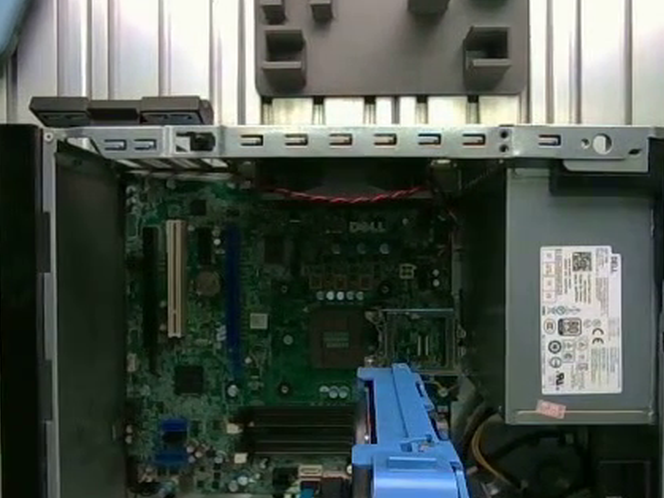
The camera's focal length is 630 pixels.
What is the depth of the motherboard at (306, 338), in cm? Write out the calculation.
Real span ≈ 24.5 cm
Opposite edges: (127, 338), (457, 338)
Apparent span = 457 - 127 = 330 px
Depth = focal length · real span / apparent span = 630 · 24.5 / 330 = 46.8 cm
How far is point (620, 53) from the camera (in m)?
0.480
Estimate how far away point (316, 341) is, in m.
0.466
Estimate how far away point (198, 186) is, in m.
0.465
